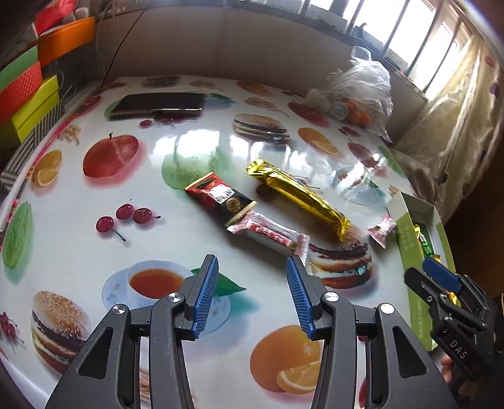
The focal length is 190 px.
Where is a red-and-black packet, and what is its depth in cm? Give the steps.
Position in the image: (216, 195)
Opposite edges: (209, 208), (229, 186)
Span in pixels = sqrt((229 - 209)^2 + (208 - 186)^2) = 30 px
True span ≈ 2.9 cm
Distance from the camera = focal length * true span / span in pixels = 190 * 2.9 / 30 = 18.4 cm
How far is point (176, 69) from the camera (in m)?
0.361
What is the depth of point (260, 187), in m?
0.216
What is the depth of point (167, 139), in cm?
22.6
